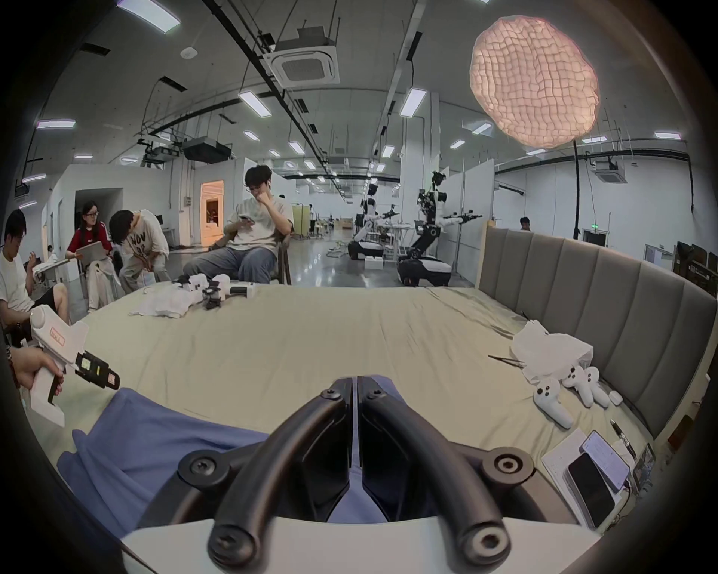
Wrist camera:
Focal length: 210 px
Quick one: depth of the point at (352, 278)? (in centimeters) 298.0 cm
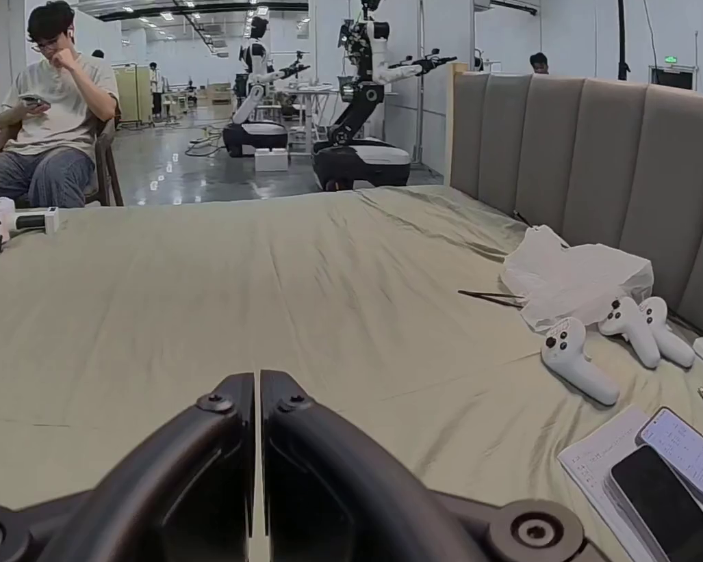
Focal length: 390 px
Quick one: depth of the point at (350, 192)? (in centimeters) 111.3 cm
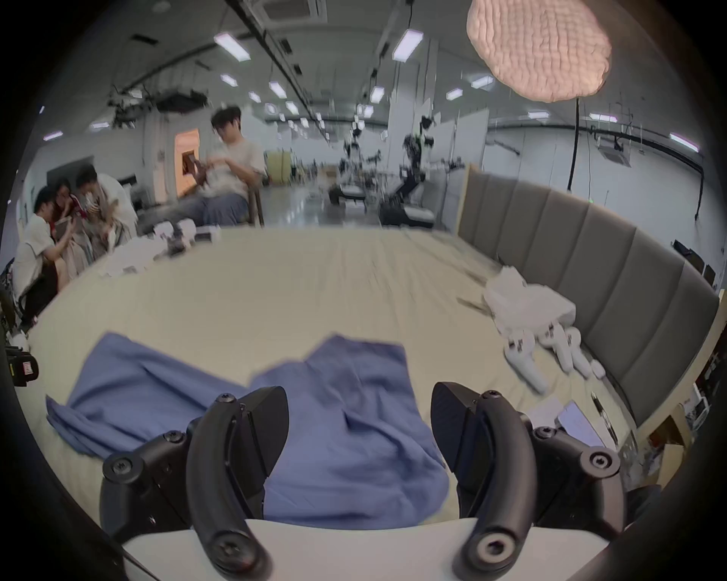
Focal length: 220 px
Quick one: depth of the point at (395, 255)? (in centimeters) 71.3 cm
